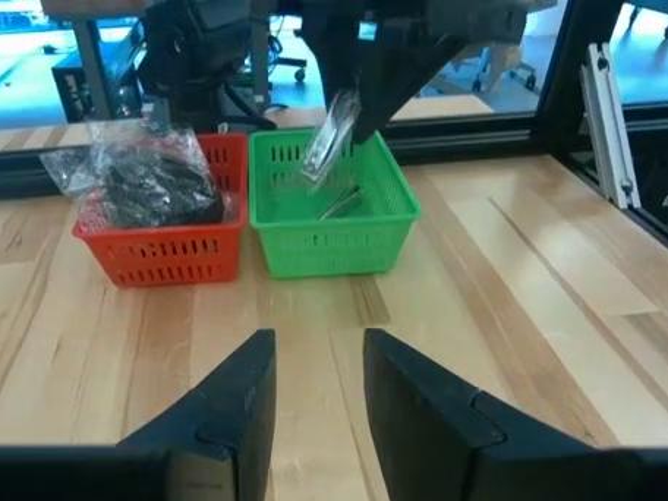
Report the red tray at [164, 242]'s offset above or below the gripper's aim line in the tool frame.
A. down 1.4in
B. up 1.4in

A. down 1.4in

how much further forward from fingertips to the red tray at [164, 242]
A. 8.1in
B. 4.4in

A. 8.1in

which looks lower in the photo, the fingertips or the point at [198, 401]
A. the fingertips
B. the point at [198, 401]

B. the point at [198, 401]

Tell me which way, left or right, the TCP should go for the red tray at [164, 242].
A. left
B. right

A. left

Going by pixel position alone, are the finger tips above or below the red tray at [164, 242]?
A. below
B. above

A. below

